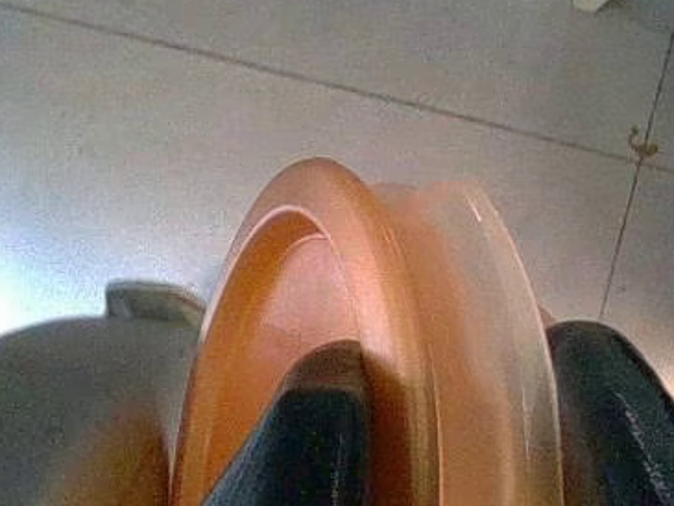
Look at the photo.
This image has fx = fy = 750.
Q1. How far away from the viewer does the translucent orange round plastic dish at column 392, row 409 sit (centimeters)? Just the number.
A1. 8.3

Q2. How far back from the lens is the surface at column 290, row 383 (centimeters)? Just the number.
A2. 8.3

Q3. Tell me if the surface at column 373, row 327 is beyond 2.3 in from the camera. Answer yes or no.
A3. yes

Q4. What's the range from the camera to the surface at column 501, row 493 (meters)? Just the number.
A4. 0.075

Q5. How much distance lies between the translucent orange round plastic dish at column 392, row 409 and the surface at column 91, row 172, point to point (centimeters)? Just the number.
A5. 62.1

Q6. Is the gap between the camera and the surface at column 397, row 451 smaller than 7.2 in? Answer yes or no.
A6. yes

